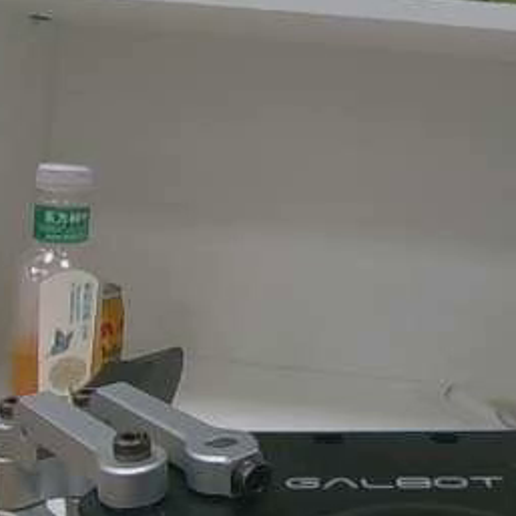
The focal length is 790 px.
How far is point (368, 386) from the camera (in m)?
0.76
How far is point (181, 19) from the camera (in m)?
0.62
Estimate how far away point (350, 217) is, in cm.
77.6
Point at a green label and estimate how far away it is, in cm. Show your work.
Pixel: (59, 225)
Edges: (35, 223), (89, 223)
Apparent size = 89 - 35 = 54 px
Actual size ≈ 3.8 cm
Distance from the camera = focal length · actual size / apparent size = 790 · 3.8 / 54 = 55.6 cm
